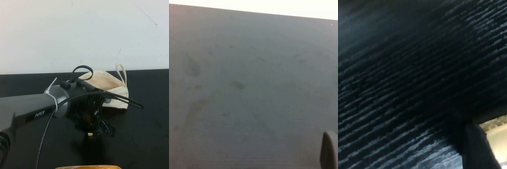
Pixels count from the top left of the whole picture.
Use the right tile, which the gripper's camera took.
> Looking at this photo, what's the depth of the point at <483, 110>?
11.5 centimetres.
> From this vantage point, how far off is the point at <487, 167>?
7.7 centimetres.
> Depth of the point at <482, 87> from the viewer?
11.4 centimetres.
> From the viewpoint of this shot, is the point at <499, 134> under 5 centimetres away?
No.
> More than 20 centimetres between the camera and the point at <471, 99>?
No.
